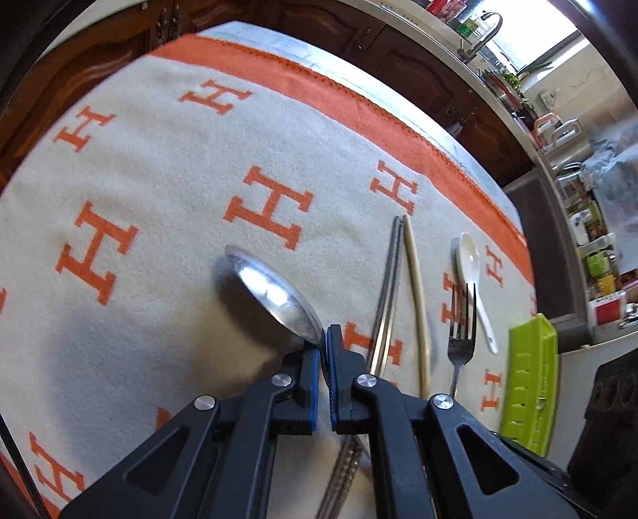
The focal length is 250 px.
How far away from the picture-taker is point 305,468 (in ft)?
0.339

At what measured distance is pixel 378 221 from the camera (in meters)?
0.176

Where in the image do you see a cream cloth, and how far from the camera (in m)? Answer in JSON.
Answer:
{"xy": [168, 168], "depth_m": 0.120}

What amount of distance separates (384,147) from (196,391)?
249 millimetres

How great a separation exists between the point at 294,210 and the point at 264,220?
0.021m

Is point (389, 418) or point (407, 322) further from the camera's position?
point (407, 322)

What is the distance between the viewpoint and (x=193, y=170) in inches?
5.02

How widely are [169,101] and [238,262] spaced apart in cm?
15.4

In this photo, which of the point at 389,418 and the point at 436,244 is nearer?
the point at 389,418

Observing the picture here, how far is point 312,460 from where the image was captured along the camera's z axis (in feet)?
0.349

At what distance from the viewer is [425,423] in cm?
6.3

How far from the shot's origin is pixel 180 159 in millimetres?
125

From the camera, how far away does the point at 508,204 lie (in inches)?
15.00

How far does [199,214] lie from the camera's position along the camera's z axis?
0.122m

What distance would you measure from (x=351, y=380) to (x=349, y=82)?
1.077ft

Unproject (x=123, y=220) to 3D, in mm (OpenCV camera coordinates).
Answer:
(-107, -28, 102)

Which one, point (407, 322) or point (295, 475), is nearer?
point (295, 475)

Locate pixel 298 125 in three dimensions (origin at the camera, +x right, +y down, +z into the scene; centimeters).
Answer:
(-1.5, -11.8, 17.5)

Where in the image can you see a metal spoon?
(275, 294)
